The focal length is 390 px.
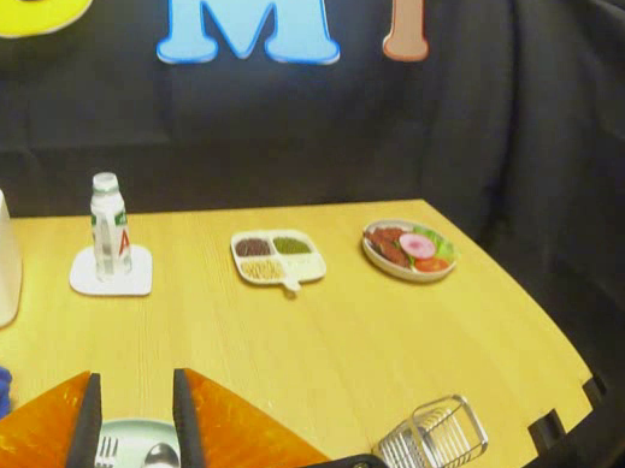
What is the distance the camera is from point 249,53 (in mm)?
721

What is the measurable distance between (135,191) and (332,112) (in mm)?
491

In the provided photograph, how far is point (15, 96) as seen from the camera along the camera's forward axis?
0.54 m

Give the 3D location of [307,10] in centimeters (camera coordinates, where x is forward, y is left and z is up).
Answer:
(72.2, -4.1, 52.9)

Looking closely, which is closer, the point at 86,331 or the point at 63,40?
the point at 86,331

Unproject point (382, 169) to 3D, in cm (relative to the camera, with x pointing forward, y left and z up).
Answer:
(102.9, -19.3, 18.7)

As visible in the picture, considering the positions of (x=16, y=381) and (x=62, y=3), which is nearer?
(x=16, y=381)

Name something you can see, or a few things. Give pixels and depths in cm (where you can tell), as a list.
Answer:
- wire cutlery holder [431,440]
- divided tray [278,258]: 73.2 cm
- white coaster [111,273]: 55.1 cm
- fork [105,458]
- wooden table [326,349]: 55.1 cm
- round dish [408,249]: 83.8 cm

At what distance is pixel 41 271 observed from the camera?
1.783 ft

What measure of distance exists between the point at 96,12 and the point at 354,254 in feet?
2.44

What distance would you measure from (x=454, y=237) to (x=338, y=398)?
2.188 feet

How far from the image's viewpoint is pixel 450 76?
0.98m

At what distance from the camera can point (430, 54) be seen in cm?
92.0

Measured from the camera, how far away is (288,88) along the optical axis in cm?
79.6

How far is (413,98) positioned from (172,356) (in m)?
0.88

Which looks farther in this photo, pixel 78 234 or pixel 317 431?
pixel 78 234

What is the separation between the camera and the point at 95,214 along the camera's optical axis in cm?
50.4

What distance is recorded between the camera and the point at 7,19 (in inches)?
17.88
